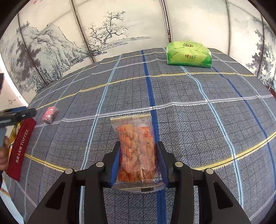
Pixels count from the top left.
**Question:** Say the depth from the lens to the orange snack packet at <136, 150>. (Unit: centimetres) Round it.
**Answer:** 11 cm

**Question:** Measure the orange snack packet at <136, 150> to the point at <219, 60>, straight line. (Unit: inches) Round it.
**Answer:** 17 in

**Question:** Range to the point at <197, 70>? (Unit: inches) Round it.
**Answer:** 9 in

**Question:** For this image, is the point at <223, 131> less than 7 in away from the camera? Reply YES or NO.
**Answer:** YES

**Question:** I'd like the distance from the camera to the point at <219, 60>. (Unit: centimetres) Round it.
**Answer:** 28 cm

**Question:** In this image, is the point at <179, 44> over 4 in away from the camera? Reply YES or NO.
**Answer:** YES

